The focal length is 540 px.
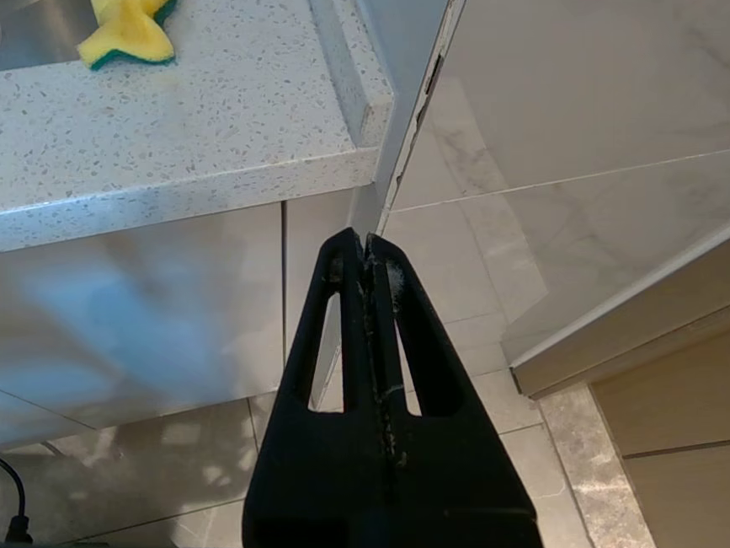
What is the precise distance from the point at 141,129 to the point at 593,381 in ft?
3.05

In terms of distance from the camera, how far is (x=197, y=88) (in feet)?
1.01

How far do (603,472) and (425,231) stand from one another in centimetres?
82.6

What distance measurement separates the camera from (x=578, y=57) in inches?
9.97

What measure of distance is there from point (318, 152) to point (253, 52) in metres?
0.08

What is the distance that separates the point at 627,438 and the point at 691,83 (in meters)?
0.84

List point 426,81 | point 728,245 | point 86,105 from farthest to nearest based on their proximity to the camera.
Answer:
point 728,245 → point 86,105 → point 426,81

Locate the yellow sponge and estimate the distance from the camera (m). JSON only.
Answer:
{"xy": [132, 5], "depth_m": 0.304}

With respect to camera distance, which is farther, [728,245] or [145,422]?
[145,422]

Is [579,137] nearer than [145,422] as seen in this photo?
Yes

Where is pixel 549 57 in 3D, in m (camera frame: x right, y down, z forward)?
(0.081, -0.096, 0.247)

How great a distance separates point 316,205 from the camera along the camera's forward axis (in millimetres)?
379

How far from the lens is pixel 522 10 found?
216mm

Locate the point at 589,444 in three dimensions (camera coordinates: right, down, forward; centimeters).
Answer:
(40.7, 31.1, 103.0)

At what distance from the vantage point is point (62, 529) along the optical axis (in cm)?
86.6

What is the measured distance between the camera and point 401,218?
1.181 feet

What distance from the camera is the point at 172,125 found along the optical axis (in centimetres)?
29.7

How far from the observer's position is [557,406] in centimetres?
104.3
